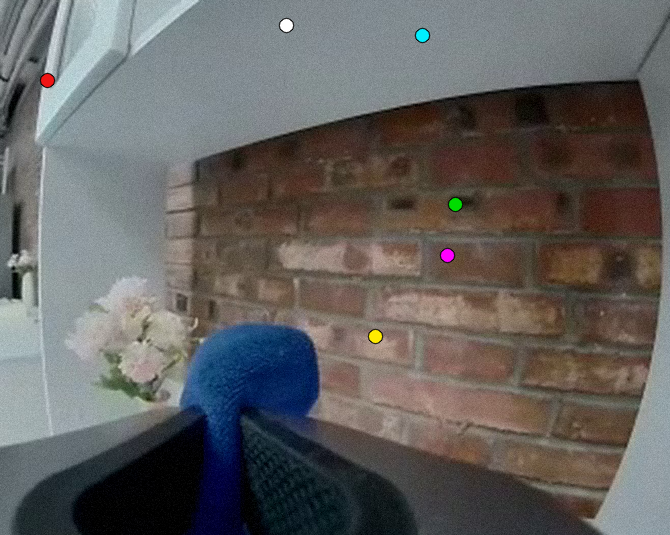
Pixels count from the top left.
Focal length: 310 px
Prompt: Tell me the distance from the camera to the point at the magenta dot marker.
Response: 40.3 cm

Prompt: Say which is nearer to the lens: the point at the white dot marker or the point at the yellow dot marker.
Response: the point at the white dot marker

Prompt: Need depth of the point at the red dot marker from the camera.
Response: 28.5 cm

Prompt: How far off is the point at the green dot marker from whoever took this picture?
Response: 39.7 cm

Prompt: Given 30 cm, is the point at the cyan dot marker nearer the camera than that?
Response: yes

